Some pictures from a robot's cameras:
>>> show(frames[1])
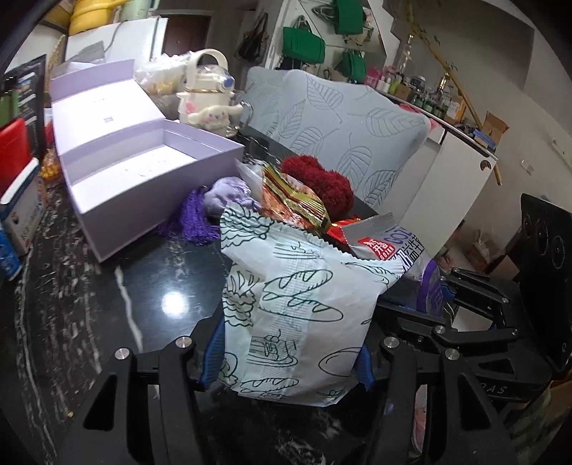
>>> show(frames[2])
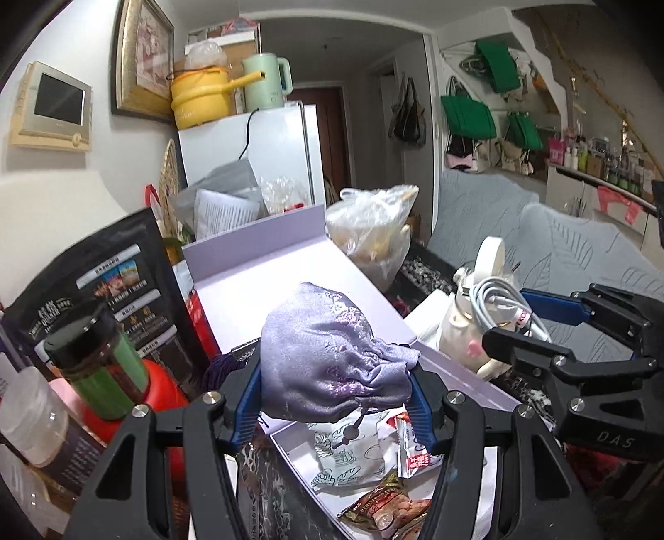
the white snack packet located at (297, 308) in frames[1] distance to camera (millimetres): 76
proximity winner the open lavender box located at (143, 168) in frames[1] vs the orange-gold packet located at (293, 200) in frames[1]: orange-gold packet
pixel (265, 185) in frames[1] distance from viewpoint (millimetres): 190
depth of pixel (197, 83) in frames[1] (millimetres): 270
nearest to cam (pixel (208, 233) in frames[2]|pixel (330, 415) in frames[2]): pixel (330, 415) in frames[2]
